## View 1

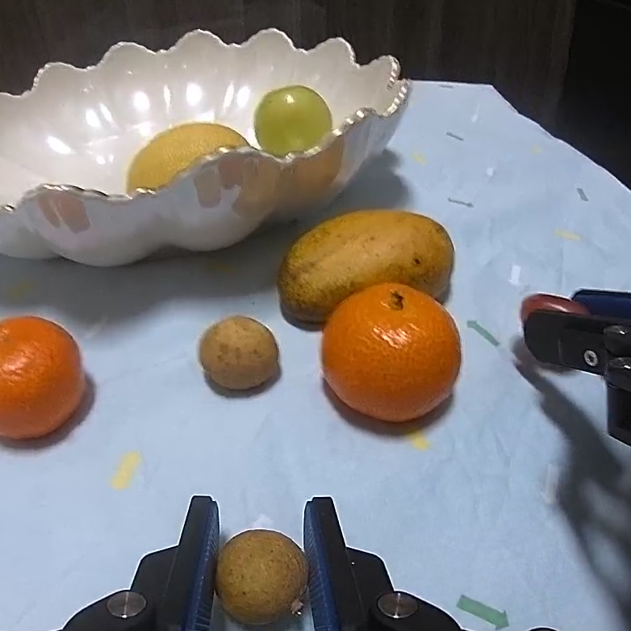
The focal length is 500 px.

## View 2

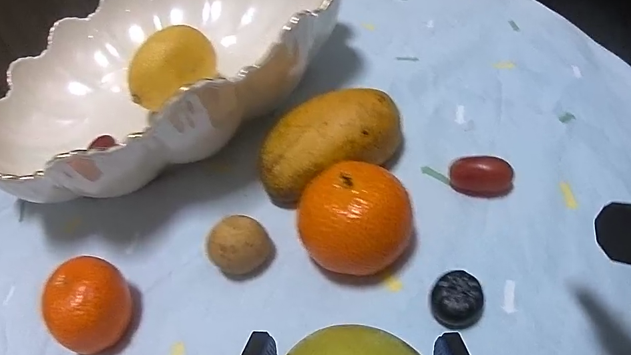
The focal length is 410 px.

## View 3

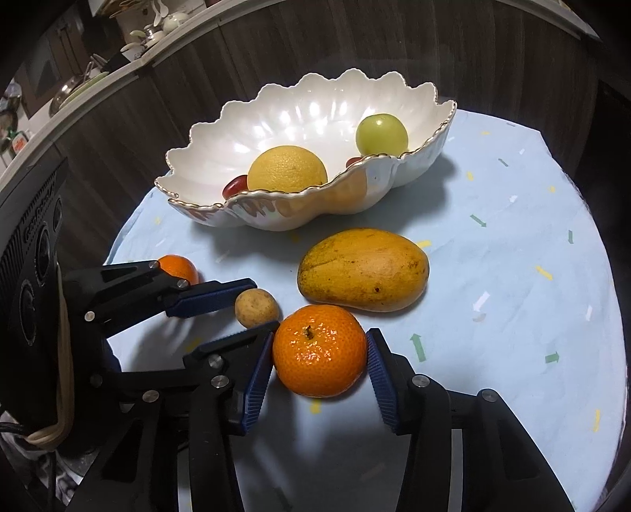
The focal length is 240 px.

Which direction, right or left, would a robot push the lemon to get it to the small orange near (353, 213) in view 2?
Right
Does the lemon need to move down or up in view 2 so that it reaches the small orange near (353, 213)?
Down
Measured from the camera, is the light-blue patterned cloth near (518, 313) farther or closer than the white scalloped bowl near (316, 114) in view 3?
Closer
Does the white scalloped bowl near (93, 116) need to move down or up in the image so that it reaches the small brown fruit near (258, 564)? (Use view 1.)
Down
